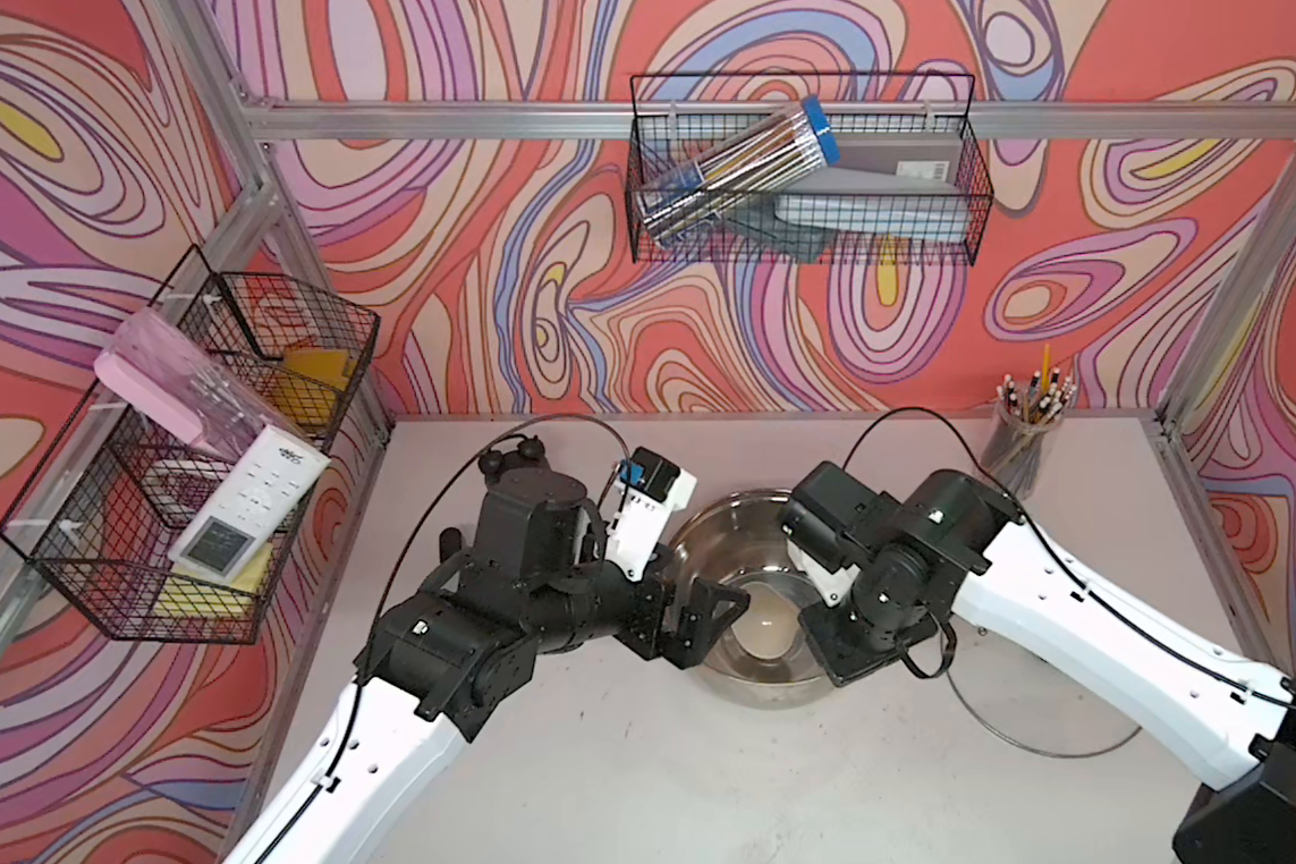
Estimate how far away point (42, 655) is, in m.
0.67
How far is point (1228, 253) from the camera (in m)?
1.07
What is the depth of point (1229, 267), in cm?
108.0
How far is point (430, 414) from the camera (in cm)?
126.3
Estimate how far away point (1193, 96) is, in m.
0.92
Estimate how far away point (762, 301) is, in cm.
111.8
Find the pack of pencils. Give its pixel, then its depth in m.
(767, 158), 0.798 m
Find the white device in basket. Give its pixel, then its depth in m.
(242, 521), 0.704 m
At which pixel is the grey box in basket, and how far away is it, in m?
(882, 185), 0.894 m
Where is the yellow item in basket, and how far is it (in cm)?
(311, 381), 78.9 cm
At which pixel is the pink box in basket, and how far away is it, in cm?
(177, 380), 72.0 cm
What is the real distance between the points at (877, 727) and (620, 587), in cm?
44.1
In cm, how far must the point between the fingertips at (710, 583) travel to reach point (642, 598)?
10.4
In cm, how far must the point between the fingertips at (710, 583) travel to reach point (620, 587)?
11.5
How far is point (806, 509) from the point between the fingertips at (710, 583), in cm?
14.2
